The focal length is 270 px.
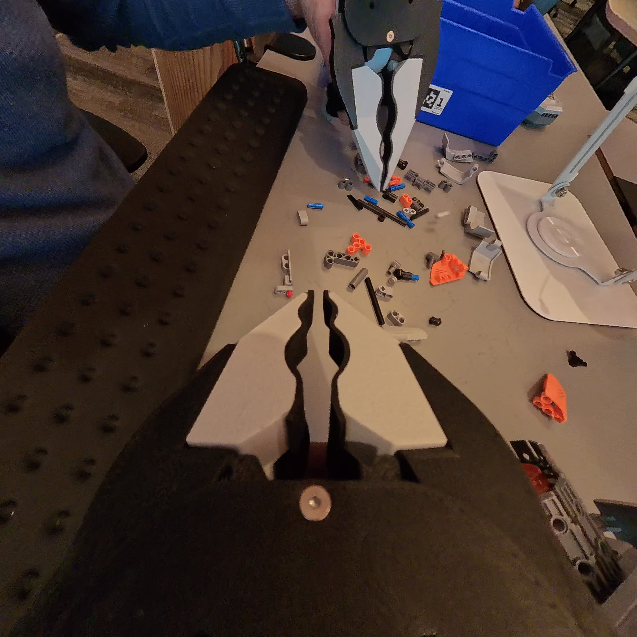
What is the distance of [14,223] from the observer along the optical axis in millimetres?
167

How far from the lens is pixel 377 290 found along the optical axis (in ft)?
0.792

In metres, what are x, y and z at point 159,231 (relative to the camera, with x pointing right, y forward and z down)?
(-0.119, 0.200, -0.065)

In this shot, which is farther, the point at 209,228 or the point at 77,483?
the point at 209,228

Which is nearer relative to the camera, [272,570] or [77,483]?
[272,570]

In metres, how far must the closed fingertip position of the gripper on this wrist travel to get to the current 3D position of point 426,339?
0.129

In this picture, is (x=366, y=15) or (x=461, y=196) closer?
(x=366, y=15)

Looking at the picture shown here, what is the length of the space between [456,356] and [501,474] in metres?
0.194

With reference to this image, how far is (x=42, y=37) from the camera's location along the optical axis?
0.566 ft

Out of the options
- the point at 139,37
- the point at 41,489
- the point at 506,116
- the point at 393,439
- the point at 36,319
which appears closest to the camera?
the point at 393,439

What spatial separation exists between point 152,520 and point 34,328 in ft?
0.579

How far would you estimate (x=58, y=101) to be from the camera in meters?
0.192

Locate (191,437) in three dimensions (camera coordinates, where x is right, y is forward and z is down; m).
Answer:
(-0.030, 0.064, 0.029)

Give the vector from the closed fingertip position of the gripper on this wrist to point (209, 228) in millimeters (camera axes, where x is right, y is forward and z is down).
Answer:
(-87, 58, -56)

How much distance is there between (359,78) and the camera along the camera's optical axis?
0.727 ft

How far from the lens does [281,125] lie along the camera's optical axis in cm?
29.0

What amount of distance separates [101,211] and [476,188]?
0.416 metres

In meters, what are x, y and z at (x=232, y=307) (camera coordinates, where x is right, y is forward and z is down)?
(-0.067, 0.209, -0.008)

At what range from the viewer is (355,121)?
238 millimetres

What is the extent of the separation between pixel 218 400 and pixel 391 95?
0.934ft

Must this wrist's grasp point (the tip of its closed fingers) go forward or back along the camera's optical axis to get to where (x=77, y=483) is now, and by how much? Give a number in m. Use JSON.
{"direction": "back", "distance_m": 0.022}

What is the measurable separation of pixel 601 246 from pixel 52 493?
57.0 cm

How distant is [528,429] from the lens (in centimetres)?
21.8

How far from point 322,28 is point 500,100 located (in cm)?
27.0

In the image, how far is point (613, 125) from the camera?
0.904 ft

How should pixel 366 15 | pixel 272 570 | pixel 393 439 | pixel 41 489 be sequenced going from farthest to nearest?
1. pixel 366 15
2. pixel 41 489
3. pixel 393 439
4. pixel 272 570

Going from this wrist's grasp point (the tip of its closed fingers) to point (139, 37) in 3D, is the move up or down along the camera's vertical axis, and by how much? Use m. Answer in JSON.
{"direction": "up", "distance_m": 0.283}
